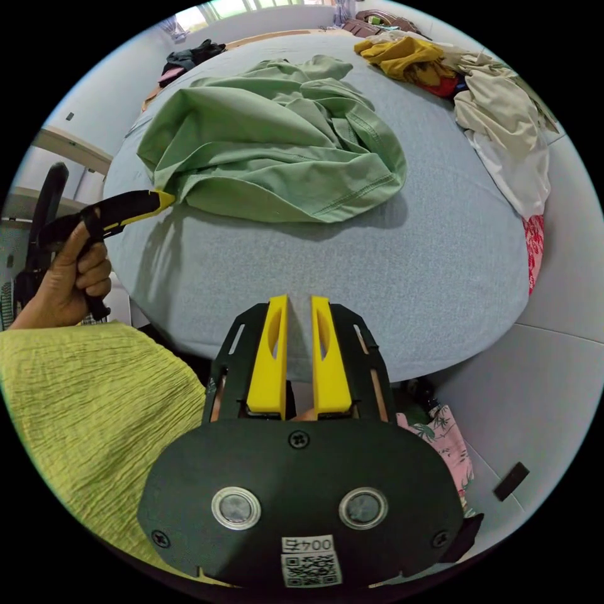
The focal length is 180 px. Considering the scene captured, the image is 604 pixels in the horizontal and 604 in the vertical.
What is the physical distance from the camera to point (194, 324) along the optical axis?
0.837ft

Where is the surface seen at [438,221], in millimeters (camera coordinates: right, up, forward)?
(216, 138, 212)

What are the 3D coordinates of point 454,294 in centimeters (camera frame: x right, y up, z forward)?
(23.9, 2.1, 21.8)

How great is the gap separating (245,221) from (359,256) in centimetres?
16.7

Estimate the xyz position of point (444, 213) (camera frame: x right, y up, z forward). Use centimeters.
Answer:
(23.2, 15.5, 21.0)

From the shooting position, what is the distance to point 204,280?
241mm

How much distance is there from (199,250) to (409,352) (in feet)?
1.157

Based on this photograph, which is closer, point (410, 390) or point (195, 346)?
point (195, 346)

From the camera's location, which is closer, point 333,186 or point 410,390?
point 333,186

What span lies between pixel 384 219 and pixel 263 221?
0.169m

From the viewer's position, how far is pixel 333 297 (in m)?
0.228

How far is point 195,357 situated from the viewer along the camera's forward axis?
269 mm

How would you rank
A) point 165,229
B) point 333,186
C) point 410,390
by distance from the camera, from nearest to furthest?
1. point 333,186
2. point 165,229
3. point 410,390

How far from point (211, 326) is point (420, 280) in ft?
1.053

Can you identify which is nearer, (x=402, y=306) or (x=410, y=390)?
(x=402, y=306)

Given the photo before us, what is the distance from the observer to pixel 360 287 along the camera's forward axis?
0.738ft

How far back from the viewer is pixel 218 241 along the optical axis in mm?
233

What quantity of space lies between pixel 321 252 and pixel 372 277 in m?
0.076

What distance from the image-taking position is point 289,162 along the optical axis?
7.90 inches

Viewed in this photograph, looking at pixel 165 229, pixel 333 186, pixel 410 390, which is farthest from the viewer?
pixel 410 390

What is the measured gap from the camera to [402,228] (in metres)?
0.217

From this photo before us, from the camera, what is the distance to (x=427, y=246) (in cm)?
21.6

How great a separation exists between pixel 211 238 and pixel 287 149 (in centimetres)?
17.3
